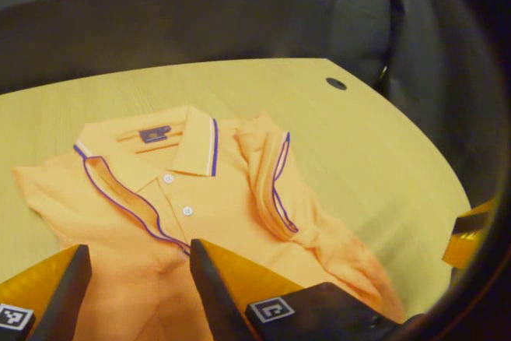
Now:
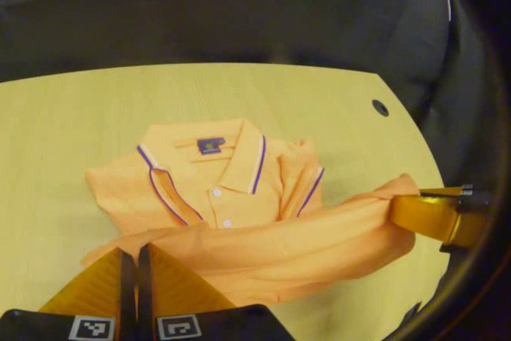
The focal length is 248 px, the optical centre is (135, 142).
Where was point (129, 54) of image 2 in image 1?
[66, 67]
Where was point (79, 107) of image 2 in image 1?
[16, 120]
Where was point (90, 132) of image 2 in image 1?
[25, 141]
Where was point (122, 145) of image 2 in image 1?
[59, 149]
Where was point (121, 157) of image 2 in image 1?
[56, 157]
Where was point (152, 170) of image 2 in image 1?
[86, 161]
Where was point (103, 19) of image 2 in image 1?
[37, 32]
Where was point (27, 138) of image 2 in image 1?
out of view
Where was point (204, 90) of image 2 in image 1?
[145, 91]
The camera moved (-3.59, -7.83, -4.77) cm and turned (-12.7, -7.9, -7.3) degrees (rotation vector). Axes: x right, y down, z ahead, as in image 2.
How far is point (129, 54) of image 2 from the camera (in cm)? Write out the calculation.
Match in image 1: (66, 67)
Lens distortion: too large to triangulate
Estimated depth ≈ 47.1 cm
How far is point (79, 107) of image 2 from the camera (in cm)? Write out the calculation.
Match in image 1: (16, 120)
Lens distortion: too large to triangulate
Estimated depth ≈ 43.7 cm
